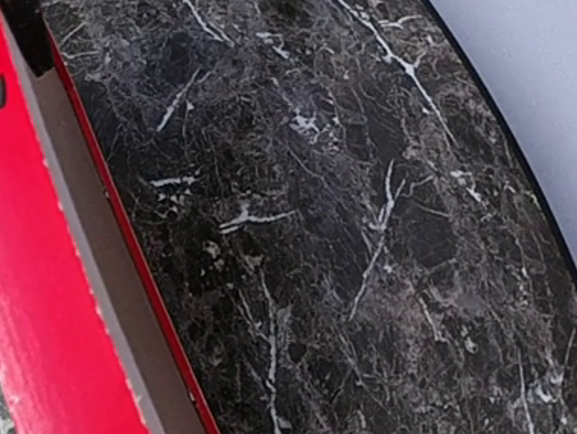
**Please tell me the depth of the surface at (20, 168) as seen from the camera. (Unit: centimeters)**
8.1 centimeters.

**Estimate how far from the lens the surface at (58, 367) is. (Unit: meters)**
0.072 meters.

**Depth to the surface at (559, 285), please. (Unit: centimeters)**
52.2 centimeters.

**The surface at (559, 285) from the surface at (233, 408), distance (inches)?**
14.8 inches.

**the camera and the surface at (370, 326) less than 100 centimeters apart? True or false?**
True.

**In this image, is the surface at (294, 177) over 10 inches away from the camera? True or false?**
True.

